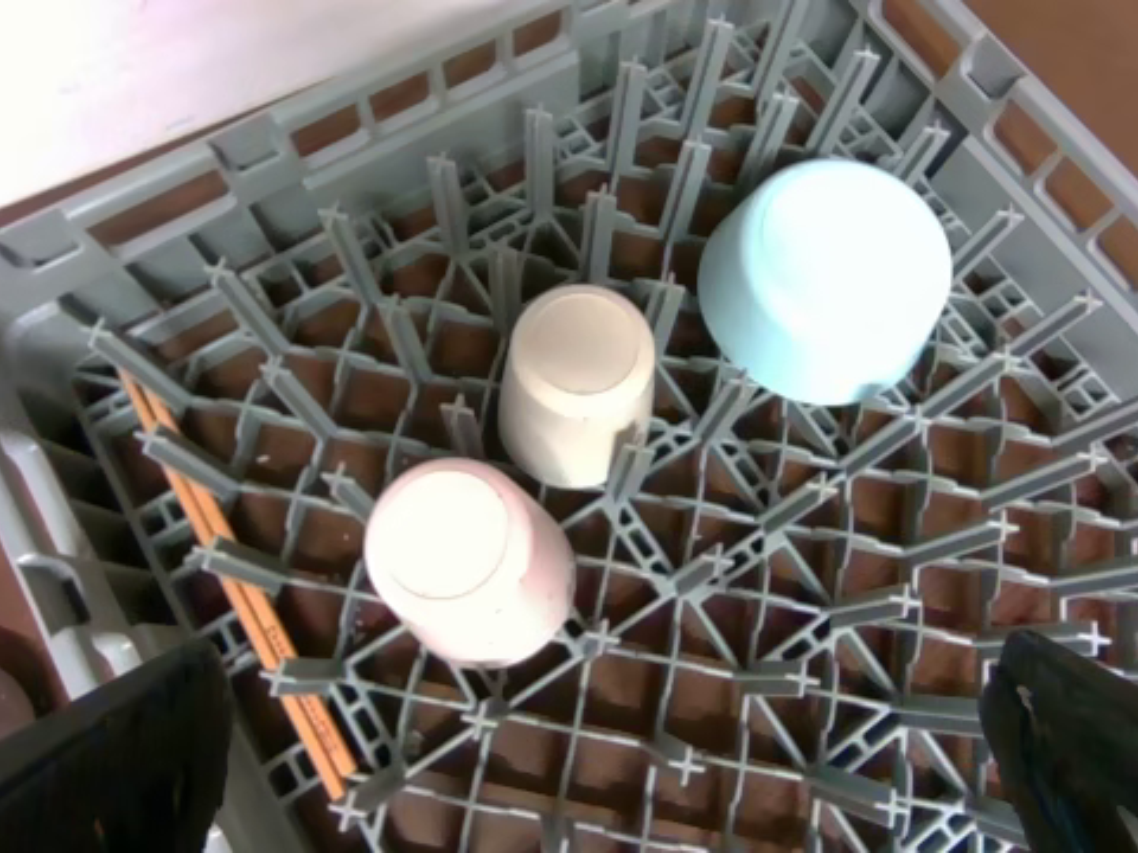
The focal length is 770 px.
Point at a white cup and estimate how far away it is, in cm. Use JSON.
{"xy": [468, 548], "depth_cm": 25.2}
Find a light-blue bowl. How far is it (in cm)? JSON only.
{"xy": [826, 257], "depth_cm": 33.7}
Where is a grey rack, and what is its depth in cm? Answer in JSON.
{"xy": [1063, 489], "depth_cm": 39.1}
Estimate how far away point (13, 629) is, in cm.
35.8
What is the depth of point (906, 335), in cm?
33.7
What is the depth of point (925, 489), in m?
0.386
